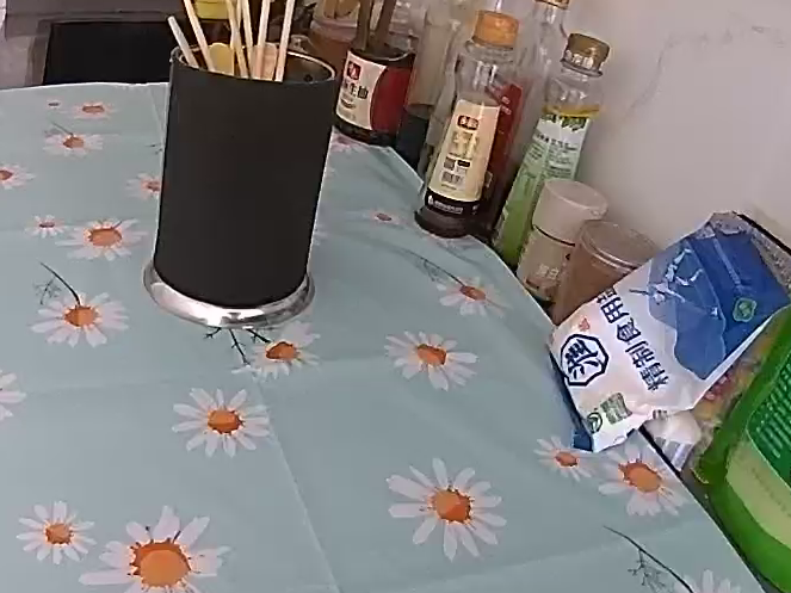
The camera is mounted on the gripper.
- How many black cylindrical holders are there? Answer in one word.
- One
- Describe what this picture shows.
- A black holder with wooden sticks in it stands on a flower-patterned tablecloth, with sauce bottles, small jars, a blue and white bag and a green item along the wall side.
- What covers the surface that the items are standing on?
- A pale blue-green floral tablecloth
- Is it the daisy tablecloth near (252,517) or the black cylindrical utensil holder near (242,179) that's farther from the camera?
- the black cylindrical utensil holder
